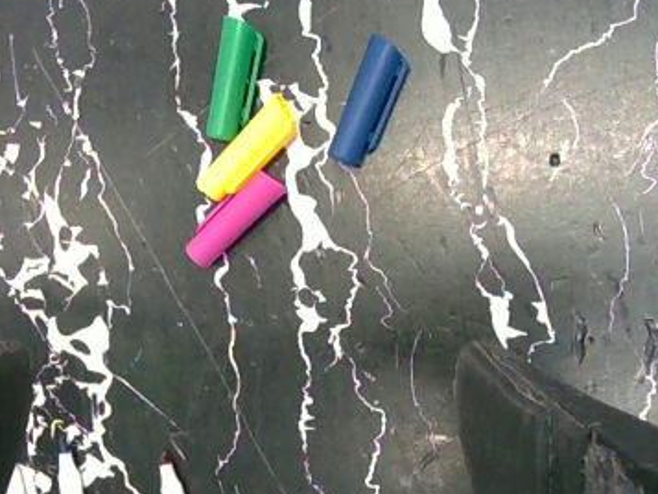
Input: Suppose the blue cap at (384, 69) got nudged directly toward the pink-purple cap at (240, 211). Would it move to the right or left in the image?
Output: left
Input: Wedging a spacer between the blue cap at (384, 69) and the pink-purple cap at (240, 211), should it be placed just left or right of the pink-purple cap at (240, 211) in the image?
Output: right
